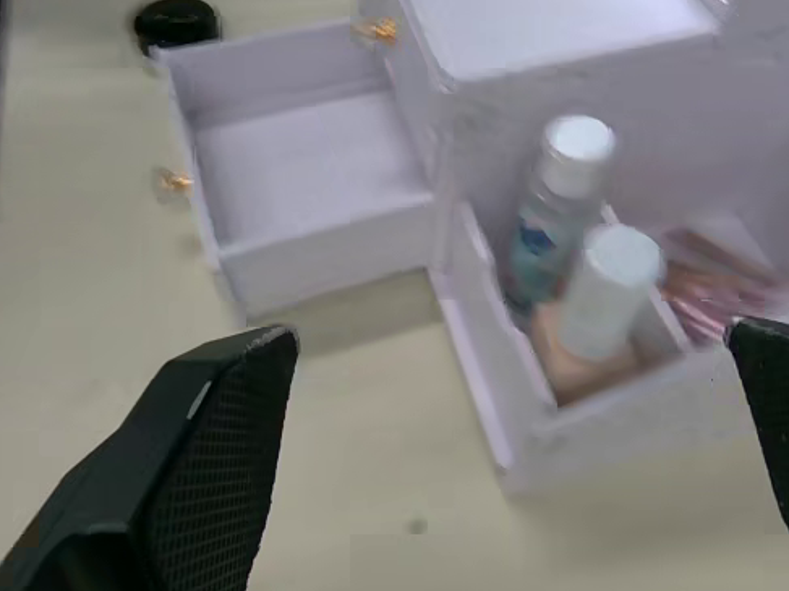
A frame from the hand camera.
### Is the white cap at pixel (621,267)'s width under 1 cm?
no

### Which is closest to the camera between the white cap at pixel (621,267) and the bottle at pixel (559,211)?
white cap

